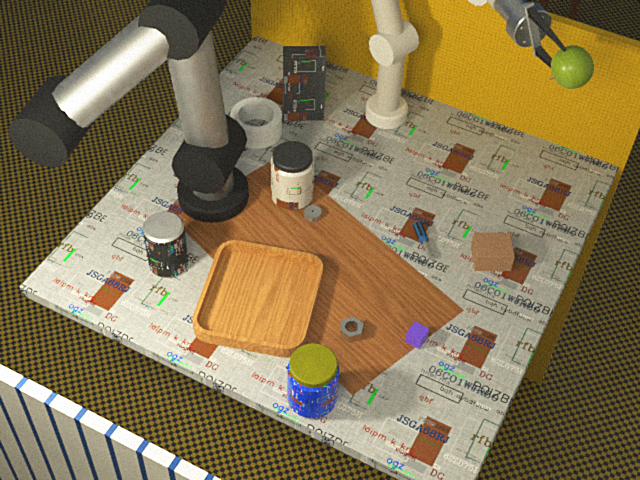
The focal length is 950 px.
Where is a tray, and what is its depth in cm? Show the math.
Pixel: (258, 298)
Edge pixels: (203, 287), (313, 309)
Size in pixels = sqrt((313 - 203)^2 + (309 - 287)^2) = 112 px
Actual size ≈ 20.4 cm
Depth = focal length * actual size / size in pixels = 950 * 20.4 / 112 = 173.0 cm
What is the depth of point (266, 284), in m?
1.766
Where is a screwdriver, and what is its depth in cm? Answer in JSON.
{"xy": [422, 237], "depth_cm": 183.2}
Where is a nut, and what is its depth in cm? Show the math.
Pixel: (351, 324)
Edge pixels: (349, 342), (353, 317)
Size in pixels = sqrt((353 - 349)^2 + (342 - 317)^2) = 25 px
Actual size ≈ 4.6 cm
Depth = focal length * actual size / size in pixels = 950 * 4.6 / 25 = 174.8 cm
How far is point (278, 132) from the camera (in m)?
2.006
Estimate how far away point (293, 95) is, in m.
2.006
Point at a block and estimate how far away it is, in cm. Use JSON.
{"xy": [417, 335], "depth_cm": 167.0}
